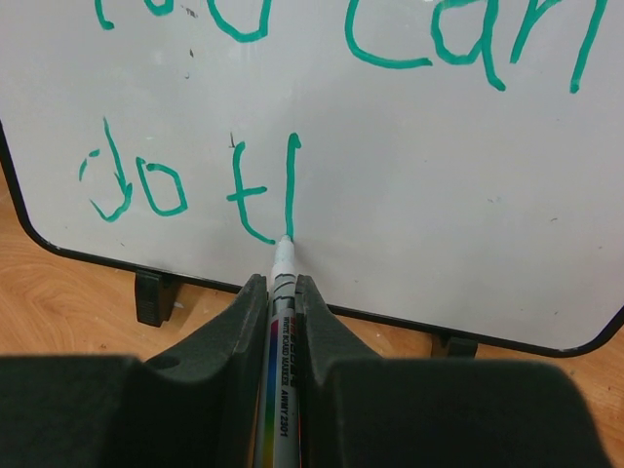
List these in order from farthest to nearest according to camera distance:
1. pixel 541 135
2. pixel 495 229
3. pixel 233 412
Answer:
pixel 495 229 → pixel 541 135 → pixel 233 412

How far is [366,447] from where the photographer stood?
0.030 metres

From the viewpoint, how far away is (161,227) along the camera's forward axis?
215 millimetres

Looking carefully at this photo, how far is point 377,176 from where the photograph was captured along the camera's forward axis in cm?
18.5

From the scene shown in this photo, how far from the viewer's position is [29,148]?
7.75 inches

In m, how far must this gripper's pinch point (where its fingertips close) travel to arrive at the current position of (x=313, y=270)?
0.069

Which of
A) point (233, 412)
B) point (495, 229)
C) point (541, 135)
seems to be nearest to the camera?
point (233, 412)

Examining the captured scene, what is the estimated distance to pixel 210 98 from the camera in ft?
0.571

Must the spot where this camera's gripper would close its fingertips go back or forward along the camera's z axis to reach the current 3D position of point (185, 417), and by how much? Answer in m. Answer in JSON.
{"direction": "back", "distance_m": 0.100}

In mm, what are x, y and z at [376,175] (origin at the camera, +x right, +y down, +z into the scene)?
(28, -26, 185)

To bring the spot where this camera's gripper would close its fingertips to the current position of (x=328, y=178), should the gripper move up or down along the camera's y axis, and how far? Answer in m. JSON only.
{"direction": "up", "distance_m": 0.043}

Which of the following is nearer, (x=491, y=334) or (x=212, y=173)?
(x=212, y=173)

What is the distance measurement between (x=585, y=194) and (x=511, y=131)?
0.045m

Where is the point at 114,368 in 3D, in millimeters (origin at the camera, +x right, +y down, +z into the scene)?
(-16, 11, 34)

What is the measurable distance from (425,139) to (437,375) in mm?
153

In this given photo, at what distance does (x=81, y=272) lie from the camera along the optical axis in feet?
0.785

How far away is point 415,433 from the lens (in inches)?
1.20

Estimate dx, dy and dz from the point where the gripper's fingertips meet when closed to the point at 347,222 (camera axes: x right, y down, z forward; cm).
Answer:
(2.7, -2.4, 5.1)

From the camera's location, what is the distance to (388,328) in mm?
237

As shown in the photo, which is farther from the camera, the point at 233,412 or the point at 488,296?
the point at 488,296

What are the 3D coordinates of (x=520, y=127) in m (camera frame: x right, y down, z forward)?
(0.082, -0.042, 0.166)

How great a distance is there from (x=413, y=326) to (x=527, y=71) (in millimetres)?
134

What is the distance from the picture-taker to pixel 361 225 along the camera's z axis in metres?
0.200

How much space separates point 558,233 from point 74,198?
235mm

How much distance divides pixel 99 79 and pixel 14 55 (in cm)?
3.7

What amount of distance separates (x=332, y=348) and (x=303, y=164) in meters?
0.116

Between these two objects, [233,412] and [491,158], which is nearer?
[233,412]
